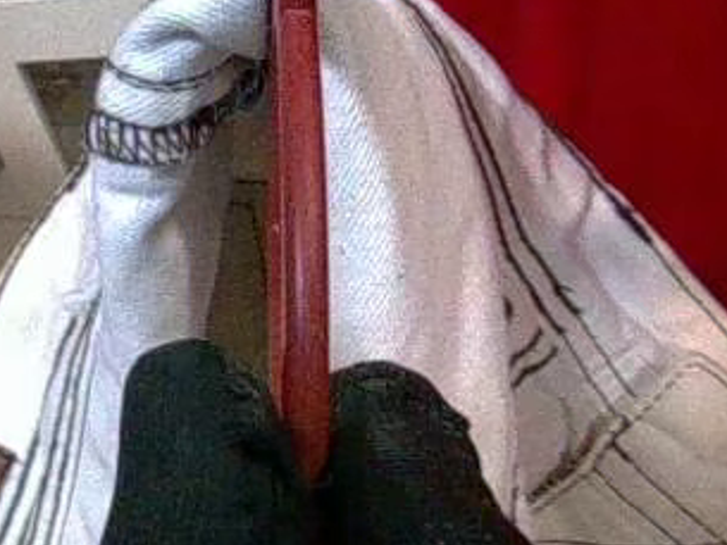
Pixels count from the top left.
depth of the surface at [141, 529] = 66 millimeters
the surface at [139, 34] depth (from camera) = 122 millimeters
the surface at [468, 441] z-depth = 85 millimeters
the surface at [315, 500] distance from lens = 77 millimeters
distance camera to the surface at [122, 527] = 69 millimeters
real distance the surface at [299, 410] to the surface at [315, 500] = 8 millimeters
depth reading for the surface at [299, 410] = 82 millimeters
